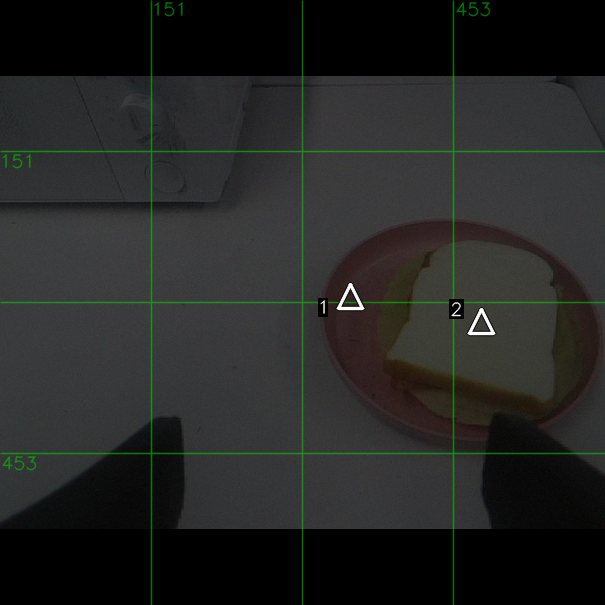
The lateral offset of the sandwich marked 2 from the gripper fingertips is 11 centimetres right.
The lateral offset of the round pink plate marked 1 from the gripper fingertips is 2 centimetres right.
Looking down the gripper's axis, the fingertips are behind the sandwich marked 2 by 25 centimetres.
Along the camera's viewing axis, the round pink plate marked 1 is 45 centimetres out.
